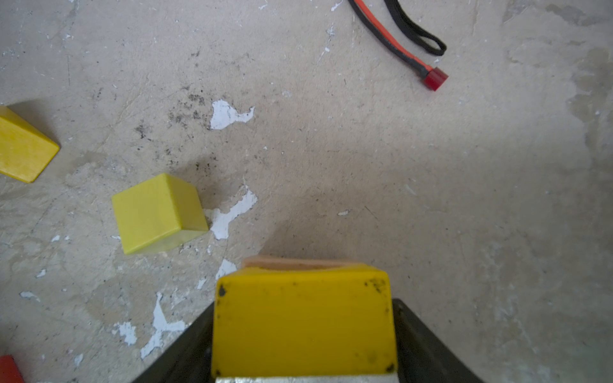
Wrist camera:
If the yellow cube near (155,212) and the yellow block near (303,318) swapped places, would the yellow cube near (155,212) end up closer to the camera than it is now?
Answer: yes
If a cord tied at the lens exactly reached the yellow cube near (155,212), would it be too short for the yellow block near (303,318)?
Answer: no
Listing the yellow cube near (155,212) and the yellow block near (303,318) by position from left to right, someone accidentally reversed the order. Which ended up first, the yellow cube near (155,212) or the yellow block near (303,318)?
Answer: the yellow block
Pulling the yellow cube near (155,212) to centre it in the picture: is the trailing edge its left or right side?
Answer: left
